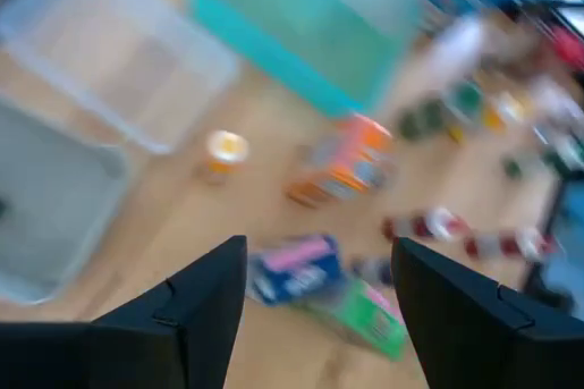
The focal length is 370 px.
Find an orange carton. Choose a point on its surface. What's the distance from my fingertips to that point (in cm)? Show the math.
Where the fingertips would meet: pixel (318, 252), depth ≈ 11.0 cm
Orange carton: pixel (345, 171), depth ≈ 32.9 cm
Forward = object depth - fingertip depth = 32.9 - 11.0 = 21.9 cm
Right of the fingertips ≈ 4.4 cm
Down from the fingertips ≈ -3.4 cm
Total distance = sqrt(forward^2 + right^2 + down^2) = sqrt(21.9^2 + 4.4^2 + (-3.4)^2) = 22.6 cm
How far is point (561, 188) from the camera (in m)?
0.605
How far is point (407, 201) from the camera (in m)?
0.497
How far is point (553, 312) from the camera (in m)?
0.063
